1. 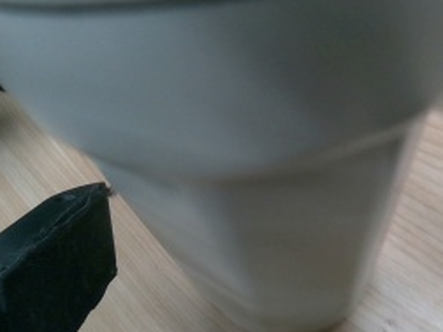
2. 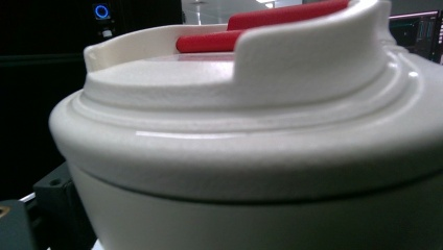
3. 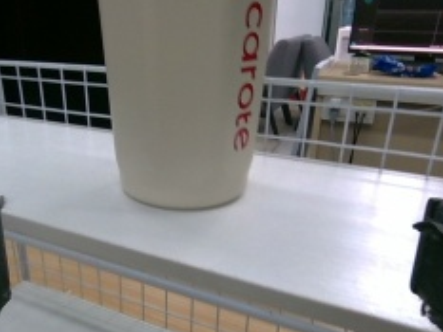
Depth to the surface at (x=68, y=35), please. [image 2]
About 105.8 centimeters

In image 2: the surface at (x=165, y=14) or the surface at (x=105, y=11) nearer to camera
The surface at (x=105, y=11)

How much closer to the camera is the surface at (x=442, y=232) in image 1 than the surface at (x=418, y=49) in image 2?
129.0 centimeters

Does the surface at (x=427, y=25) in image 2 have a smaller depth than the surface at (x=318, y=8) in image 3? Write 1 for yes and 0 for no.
1

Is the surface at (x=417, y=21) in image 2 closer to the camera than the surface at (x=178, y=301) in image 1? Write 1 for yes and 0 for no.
0

